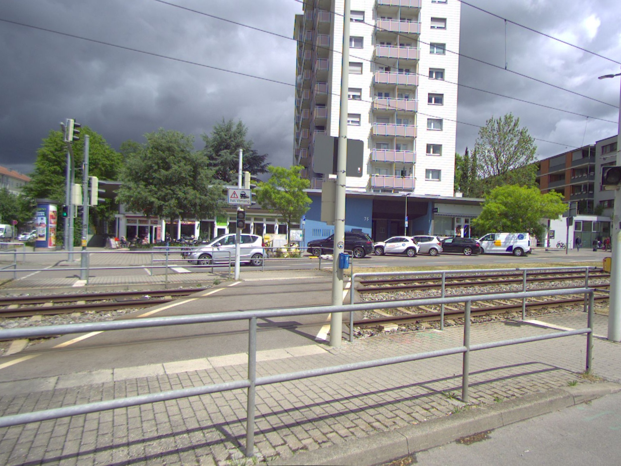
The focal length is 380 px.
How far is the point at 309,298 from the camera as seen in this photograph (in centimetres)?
860

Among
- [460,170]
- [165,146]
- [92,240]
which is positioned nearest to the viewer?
[165,146]

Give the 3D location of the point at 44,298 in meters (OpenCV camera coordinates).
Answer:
(-6.24, 1.48, 8.91)

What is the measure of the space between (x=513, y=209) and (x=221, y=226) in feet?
101

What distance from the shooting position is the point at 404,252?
30498 mm

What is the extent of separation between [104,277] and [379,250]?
21660mm

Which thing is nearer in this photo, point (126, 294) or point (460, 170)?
point (126, 294)

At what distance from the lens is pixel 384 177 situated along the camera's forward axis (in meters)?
42.3

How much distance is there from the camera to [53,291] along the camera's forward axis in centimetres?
971

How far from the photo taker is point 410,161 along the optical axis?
141 ft

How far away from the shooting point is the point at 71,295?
30.0ft

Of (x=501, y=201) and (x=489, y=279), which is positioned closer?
(x=489, y=279)

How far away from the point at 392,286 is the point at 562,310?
4.79 metres

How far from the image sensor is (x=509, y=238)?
33177mm

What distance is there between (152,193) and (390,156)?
25621 mm

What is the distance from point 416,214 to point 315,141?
38.6 metres

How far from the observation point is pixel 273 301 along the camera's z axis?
8058mm

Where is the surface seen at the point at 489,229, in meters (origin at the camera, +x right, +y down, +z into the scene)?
(15.82, -0.26, 33.95)

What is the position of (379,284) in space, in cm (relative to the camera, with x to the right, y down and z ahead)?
(207, 149, 1144)

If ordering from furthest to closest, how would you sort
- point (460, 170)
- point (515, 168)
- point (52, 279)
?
point (460, 170) → point (515, 168) → point (52, 279)

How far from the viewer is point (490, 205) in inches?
1315

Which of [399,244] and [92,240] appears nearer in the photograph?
[399,244]

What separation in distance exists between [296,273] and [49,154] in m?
43.6
